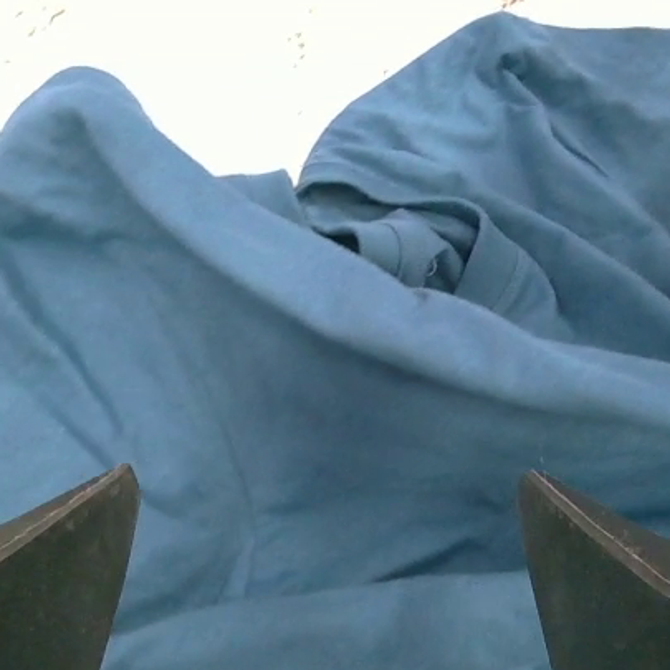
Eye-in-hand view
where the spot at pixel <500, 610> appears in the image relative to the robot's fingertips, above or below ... below
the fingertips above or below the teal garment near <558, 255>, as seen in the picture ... below
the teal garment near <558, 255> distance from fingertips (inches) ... 8.5
